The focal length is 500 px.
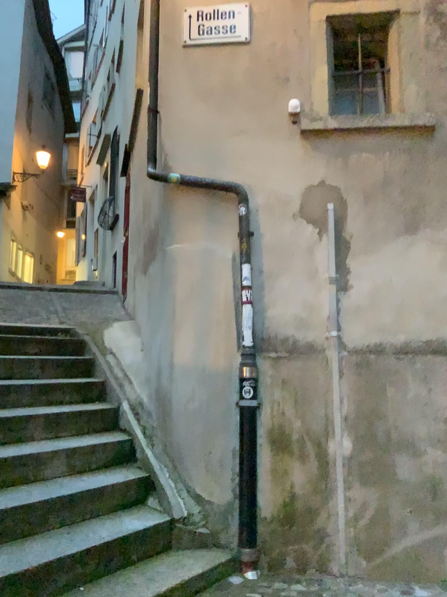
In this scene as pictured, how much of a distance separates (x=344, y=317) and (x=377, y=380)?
0.44 meters

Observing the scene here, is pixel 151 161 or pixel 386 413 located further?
pixel 151 161

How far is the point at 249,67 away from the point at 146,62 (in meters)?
0.82

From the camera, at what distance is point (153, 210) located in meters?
3.74

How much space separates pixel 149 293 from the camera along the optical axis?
3680 millimetres

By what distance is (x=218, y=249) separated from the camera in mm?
3410

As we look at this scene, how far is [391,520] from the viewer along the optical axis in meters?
2.89

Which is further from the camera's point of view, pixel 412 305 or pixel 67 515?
pixel 412 305

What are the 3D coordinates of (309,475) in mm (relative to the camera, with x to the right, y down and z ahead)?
(525, 1105, 2984)

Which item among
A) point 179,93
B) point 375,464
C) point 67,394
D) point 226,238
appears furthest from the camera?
point 67,394

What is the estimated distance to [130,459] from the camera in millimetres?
3436

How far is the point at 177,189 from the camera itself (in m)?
3.57

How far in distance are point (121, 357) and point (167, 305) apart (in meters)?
1.13

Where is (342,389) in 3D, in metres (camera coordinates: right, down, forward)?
(0.75, 0.61, 3.08)

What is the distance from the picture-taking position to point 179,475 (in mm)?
3258

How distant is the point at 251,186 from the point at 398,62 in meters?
1.39

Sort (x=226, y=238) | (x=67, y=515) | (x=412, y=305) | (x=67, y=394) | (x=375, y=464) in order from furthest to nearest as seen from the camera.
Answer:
(x=67, y=394) > (x=226, y=238) > (x=412, y=305) > (x=375, y=464) > (x=67, y=515)

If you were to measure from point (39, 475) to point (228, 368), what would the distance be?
1.29 meters

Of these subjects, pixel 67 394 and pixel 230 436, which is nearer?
pixel 230 436

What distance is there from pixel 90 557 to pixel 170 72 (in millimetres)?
3211

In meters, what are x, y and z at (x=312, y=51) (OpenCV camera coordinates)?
(0.64, -1.72, 3.55)

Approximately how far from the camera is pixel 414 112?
136 inches

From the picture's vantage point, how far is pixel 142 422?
12.1 ft
